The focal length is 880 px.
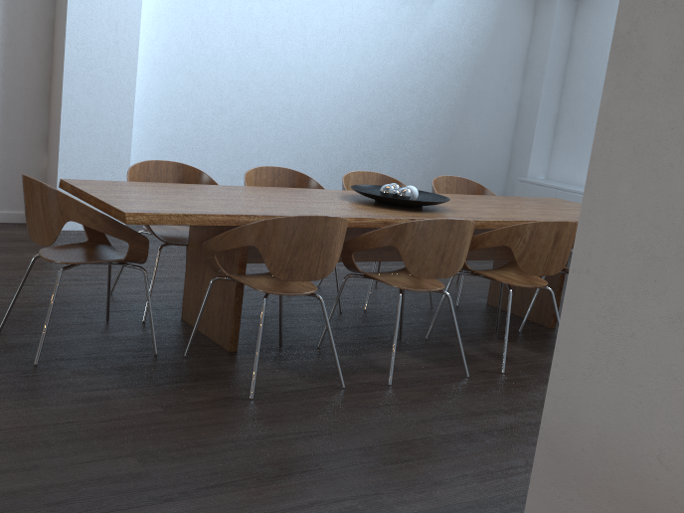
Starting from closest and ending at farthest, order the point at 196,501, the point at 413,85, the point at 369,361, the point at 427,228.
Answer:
the point at 196,501 < the point at 427,228 < the point at 369,361 < the point at 413,85

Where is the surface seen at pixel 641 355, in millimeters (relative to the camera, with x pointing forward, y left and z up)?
(1681, -558, -185)

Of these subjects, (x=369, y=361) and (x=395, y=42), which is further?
(x=395, y=42)

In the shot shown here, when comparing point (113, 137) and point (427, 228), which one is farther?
point (113, 137)

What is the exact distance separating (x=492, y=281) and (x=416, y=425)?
8.56ft

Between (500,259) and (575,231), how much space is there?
1.00 metres

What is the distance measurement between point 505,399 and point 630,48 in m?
2.89

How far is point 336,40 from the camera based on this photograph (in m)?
8.40

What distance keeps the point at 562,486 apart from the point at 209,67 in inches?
255

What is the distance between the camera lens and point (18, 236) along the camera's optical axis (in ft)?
21.6

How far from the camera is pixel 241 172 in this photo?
8.14m

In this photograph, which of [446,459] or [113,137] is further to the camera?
[113,137]

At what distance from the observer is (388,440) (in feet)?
12.0

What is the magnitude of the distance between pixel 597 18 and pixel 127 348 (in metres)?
6.96

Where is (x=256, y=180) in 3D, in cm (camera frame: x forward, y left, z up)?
(566, 55, 49)

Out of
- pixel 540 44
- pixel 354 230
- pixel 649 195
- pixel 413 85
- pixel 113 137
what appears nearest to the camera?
pixel 649 195

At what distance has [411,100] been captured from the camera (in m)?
9.07

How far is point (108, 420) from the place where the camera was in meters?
3.46

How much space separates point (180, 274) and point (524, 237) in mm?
2458

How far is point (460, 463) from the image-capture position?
3.52 meters

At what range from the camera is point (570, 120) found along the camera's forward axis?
9.73 meters

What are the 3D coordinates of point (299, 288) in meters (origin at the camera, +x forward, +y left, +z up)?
(4.16, 0.20, -0.15)

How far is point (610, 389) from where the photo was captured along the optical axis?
1.74 meters
